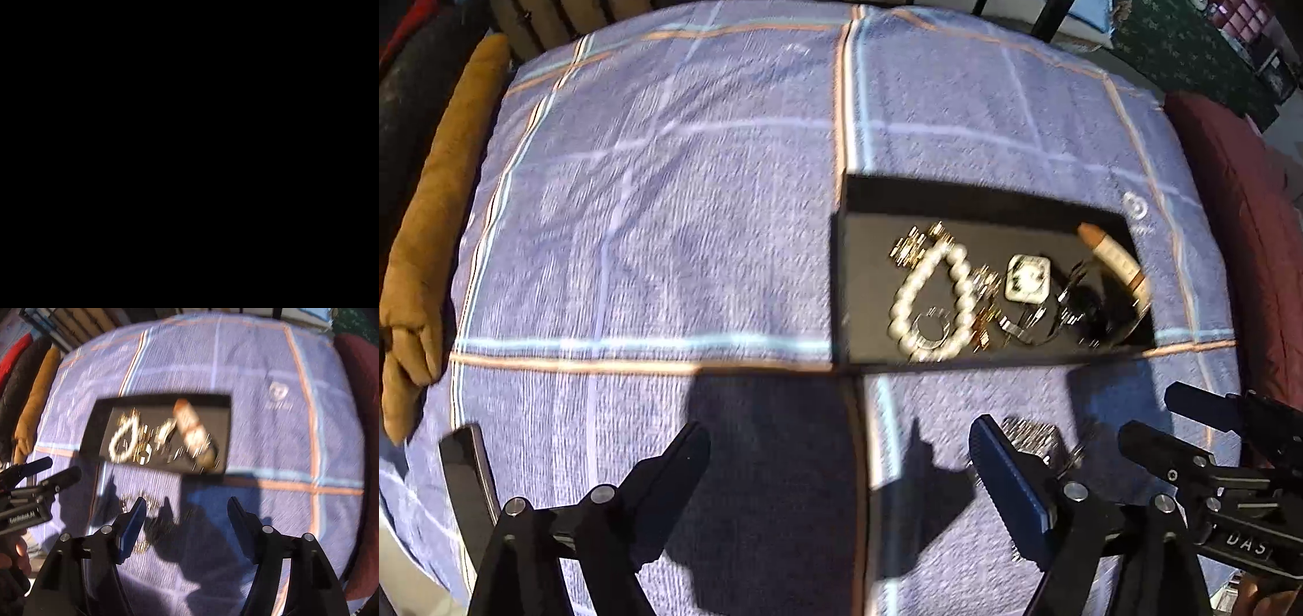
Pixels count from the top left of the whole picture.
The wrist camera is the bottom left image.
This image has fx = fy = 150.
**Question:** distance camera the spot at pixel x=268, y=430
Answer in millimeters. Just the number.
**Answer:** 174

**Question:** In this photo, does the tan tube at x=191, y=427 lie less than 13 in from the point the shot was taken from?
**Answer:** Yep.

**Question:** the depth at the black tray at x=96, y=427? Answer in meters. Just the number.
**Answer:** 0.21

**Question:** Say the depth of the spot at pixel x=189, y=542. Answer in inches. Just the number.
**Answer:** 7

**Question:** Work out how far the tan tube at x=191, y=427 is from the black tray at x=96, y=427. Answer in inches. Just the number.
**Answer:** 7

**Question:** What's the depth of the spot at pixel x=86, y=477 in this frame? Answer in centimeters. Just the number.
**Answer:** 21

